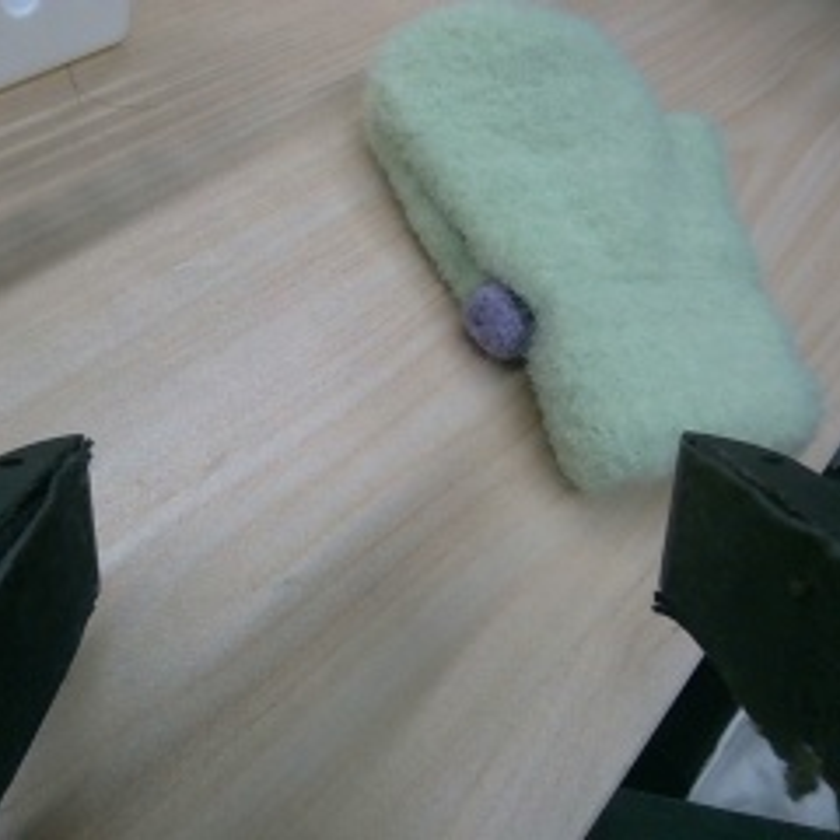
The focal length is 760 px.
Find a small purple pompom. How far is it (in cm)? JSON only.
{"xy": [498, 320], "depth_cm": 14.6}
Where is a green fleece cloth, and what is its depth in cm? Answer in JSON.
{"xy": [561, 183], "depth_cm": 15.6}
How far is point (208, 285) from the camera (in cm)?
14.6
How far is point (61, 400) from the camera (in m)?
0.127
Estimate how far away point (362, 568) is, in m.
0.126
